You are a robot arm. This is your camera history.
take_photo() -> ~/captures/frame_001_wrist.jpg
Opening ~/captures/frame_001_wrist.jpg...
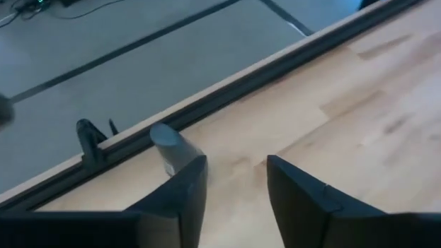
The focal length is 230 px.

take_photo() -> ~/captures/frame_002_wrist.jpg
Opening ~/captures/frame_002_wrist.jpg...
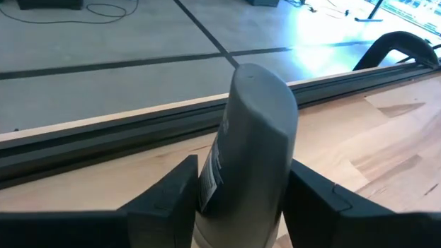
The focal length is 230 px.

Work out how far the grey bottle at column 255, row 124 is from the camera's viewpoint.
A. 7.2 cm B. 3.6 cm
A
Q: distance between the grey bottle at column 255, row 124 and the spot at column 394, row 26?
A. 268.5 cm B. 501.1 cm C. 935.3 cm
B
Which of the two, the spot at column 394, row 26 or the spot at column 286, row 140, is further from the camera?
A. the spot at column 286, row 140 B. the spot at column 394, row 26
B
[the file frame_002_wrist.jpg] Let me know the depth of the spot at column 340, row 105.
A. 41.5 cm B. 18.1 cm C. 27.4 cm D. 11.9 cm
C
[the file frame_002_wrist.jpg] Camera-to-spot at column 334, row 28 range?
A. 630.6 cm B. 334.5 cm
B
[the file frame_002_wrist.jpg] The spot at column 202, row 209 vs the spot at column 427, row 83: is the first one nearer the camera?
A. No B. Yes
B
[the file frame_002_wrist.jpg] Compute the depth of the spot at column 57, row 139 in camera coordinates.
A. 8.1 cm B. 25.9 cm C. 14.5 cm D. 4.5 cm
C
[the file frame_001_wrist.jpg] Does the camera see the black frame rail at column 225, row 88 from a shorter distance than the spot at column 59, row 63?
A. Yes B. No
A
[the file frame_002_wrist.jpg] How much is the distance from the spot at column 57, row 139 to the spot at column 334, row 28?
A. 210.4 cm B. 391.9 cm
B
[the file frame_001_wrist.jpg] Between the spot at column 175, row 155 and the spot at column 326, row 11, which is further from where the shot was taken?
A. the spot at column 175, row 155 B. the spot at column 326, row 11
B
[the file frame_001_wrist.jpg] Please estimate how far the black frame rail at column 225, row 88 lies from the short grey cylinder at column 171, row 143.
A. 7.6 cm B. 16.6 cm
B
